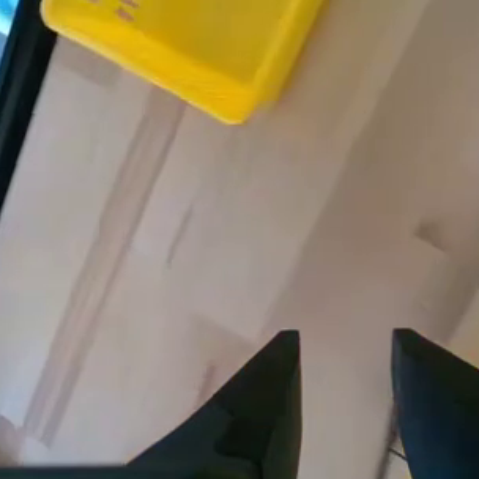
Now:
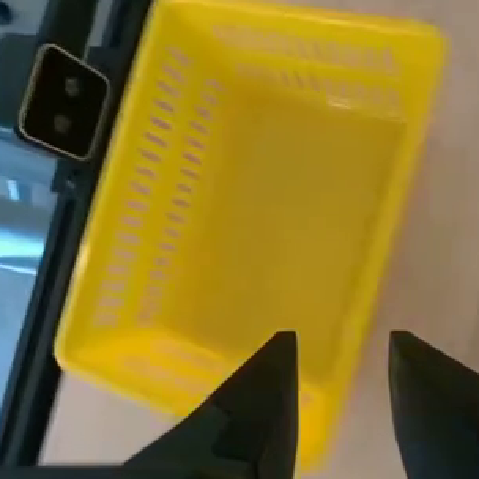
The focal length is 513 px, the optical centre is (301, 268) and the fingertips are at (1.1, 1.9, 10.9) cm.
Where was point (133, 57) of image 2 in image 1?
out of view
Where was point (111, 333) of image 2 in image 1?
[91, 9]
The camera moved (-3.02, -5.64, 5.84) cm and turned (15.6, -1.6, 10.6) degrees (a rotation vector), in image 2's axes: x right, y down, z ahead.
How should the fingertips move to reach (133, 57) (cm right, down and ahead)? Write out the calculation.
Same point in image 1: out of view, so can't triangulate
Estimated depth ~ 25.1 cm
Right of the camera = (x - centre x) * depth / focal length = (133 - 301) * 25.1 / 513 = -8.2 cm
Down from the camera = (y - centre y) * depth / focal length = (57 - 268) * 25.1 / 513 = -10.3 cm
Offset = (right, down, depth) - fingertips = (-8.2, -10.3, 25.1) - (1.1, 1.9, 10.9) = (-9.3, -12.2, 14.2) cm
If I closed now, would that point be between the fingertips? no
